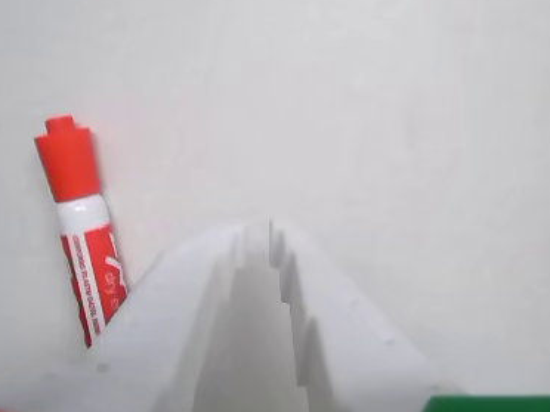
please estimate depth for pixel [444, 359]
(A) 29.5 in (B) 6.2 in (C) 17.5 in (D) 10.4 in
B
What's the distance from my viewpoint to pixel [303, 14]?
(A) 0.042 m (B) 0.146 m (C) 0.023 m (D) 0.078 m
B
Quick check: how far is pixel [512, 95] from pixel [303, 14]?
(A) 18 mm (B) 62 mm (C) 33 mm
B
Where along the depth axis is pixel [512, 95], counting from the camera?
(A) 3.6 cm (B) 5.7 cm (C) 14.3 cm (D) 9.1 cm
C
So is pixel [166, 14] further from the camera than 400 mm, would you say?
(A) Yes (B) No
B
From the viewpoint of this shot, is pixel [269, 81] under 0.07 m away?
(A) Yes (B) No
B
